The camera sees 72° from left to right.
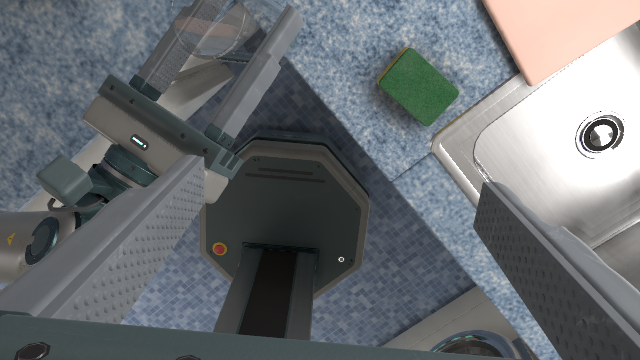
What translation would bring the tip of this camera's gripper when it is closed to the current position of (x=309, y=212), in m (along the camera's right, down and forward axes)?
(-0.043, 0.098, 1.193)

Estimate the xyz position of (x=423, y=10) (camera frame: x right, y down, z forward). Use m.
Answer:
(0.138, -0.225, 0.585)

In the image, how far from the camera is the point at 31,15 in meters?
0.599

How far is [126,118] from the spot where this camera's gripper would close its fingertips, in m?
0.238

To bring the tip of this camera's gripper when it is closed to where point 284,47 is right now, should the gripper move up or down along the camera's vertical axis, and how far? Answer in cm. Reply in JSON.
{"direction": "up", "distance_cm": 12.0}

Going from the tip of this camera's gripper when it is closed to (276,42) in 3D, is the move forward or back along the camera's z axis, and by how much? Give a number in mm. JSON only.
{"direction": "forward", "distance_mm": 155}

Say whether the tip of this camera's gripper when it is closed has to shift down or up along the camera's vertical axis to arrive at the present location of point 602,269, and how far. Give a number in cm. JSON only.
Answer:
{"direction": "down", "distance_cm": 2.1}

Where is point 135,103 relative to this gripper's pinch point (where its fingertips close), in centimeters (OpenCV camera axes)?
(-16.3, -6.9, 15.8)

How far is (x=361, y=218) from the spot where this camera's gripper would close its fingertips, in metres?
1.209

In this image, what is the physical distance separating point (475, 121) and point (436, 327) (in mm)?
1307

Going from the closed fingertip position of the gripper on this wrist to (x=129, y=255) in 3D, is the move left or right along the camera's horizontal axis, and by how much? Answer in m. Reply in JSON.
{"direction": "left", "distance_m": 0.066}

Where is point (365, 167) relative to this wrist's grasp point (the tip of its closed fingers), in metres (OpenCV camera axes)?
(0.157, -0.052, 1.410)

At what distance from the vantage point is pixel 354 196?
54.33 inches

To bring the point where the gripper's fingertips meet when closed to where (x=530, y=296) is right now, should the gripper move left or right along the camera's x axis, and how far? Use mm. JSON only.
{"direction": "right", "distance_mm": 62}

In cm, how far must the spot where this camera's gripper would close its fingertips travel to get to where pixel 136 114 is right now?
23.2

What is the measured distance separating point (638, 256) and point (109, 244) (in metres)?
0.951

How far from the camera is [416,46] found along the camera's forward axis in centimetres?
60.0

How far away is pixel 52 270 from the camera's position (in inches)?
4.24

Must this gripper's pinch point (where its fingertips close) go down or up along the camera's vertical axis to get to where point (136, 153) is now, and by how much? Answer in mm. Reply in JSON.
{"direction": "up", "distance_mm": 27}

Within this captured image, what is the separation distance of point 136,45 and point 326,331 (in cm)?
153.9
